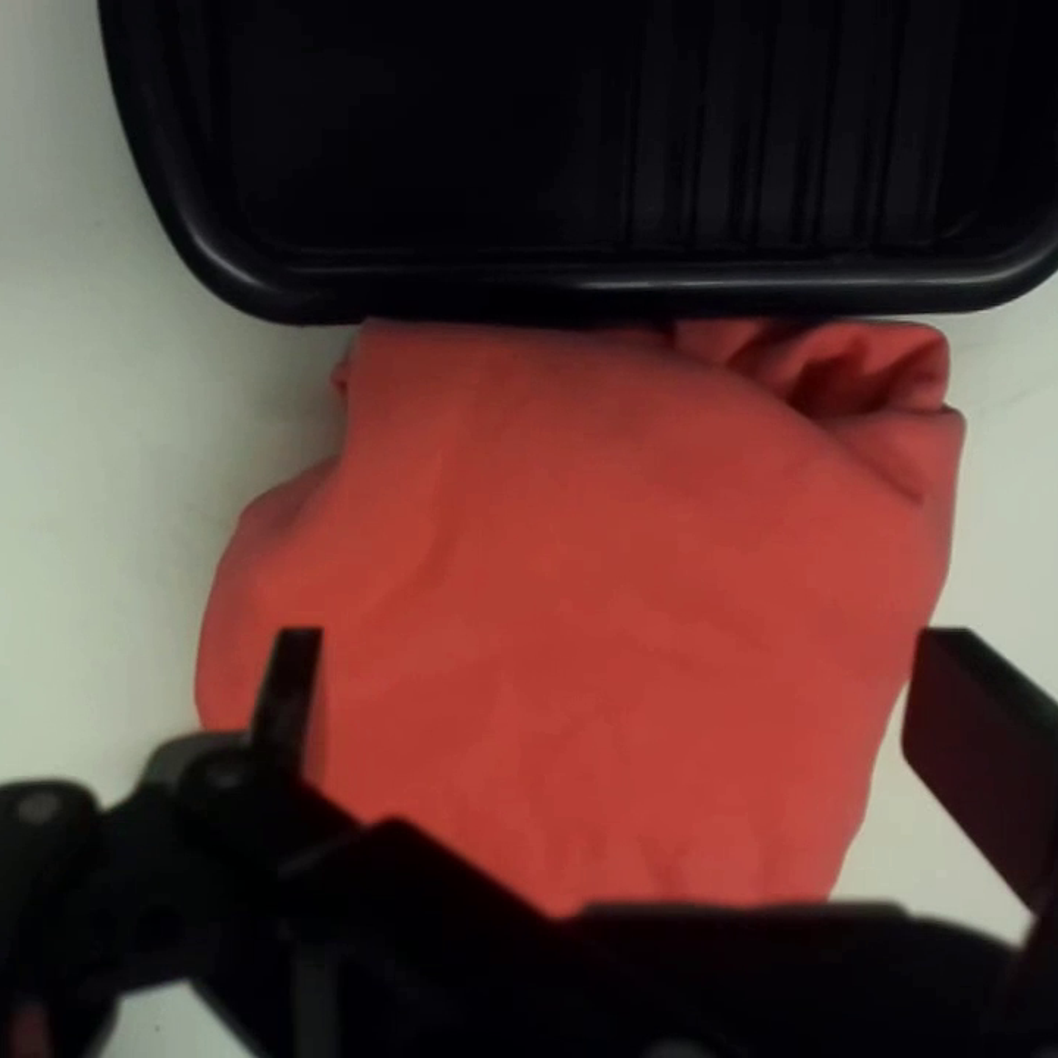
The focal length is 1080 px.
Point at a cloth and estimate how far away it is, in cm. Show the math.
Location: (607, 553)
Edges: (204, 617), (927, 617)
Span in the image = 927 - 204 = 723 px
True span ≈ 17.4 cm
Depth = focal length × true span / span in the image = 1080 × 17.4 / 723 = 26.0 cm
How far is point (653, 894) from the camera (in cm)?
28.9
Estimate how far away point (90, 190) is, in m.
0.284
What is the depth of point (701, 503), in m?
0.244
